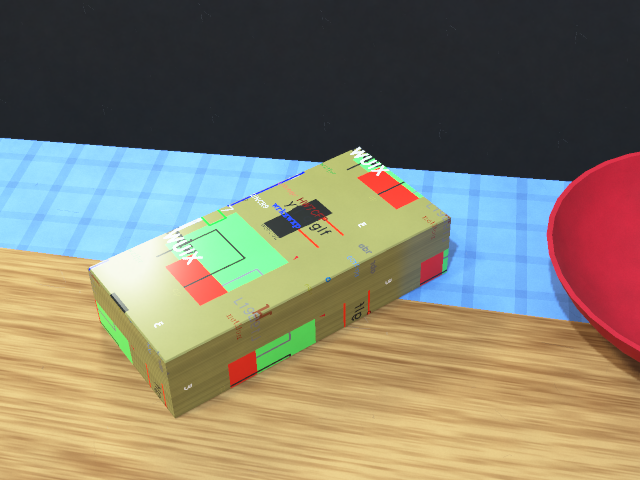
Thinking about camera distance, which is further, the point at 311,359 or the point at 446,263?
the point at 446,263

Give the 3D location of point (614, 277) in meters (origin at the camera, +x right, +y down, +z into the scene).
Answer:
(0.168, 0.021, 0.583)

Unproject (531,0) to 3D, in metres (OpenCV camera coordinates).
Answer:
(0.160, -0.182, 0.773)

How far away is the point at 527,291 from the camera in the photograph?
0.585m

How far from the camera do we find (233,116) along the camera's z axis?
88.7 cm

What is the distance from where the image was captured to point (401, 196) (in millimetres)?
584

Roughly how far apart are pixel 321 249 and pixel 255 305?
0.054 meters

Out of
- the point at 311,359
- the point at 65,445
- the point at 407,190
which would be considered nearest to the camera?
the point at 65,445

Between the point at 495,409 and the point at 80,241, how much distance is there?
10.76 inches

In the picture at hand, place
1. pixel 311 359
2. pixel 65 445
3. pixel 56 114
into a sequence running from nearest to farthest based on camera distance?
pixel 65 445, pixel 311 359, pixel 56 114

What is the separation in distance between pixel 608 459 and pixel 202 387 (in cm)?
20.4

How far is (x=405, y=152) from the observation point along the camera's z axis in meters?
0.884

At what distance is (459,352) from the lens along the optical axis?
0.551 meters

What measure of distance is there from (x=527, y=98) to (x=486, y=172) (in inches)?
3.24

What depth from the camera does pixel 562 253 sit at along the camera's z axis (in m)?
0.557

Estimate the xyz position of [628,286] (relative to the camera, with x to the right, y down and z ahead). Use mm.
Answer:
(175, 26, 580)

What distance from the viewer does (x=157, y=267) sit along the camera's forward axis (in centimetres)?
54.3

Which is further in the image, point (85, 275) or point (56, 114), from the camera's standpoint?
point (56, 114)

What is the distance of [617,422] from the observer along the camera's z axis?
1.682 feet

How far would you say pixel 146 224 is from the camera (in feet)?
2.092

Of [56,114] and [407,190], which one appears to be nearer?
[407,190]

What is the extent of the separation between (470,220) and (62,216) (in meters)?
0.257

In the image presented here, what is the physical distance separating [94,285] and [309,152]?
38.3 cm
